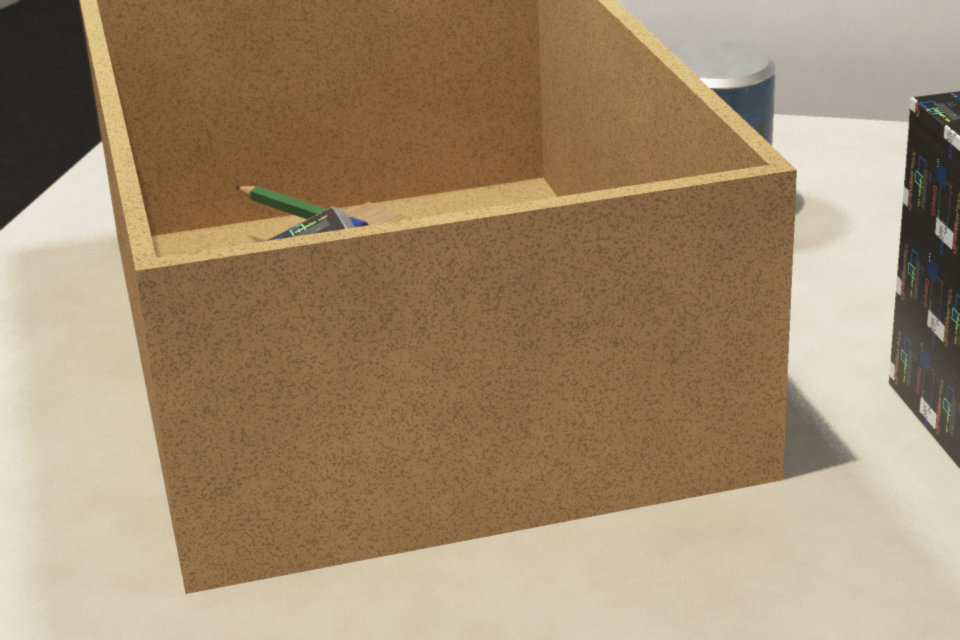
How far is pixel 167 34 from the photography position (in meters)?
1.107

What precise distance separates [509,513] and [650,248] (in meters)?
0.149

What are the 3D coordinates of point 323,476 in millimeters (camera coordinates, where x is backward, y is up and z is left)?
(-819, -72, 72)

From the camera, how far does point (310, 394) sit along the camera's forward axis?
2.615 ft

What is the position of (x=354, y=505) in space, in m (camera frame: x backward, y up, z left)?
(-0.831, -0.087, 0.059)

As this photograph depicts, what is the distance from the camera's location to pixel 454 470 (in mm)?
836

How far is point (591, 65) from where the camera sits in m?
1.065

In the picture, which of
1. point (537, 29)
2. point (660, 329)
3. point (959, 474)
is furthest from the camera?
point (537, 29)

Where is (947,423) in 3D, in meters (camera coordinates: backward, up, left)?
(-0.898, -0.052, -0.237)

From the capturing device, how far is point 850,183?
3.928ft

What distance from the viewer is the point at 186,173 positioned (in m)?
1.152

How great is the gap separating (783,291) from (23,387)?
17.27 inches

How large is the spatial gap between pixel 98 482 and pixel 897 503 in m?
0.404

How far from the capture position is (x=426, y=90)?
3.833 feet

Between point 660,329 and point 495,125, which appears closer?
point 660,329

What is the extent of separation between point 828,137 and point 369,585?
59.0 centimetres

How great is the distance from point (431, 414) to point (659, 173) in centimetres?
23.2

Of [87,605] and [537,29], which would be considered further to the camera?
[537,29]

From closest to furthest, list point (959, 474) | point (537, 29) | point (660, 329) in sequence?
1. point (660, 329)
2. point (959, 474)
3. point (537, 29)

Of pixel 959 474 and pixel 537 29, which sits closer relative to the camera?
pixel 959 474

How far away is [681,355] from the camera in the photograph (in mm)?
839

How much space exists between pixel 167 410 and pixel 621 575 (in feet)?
0.733

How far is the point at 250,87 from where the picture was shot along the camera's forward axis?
3.728ft
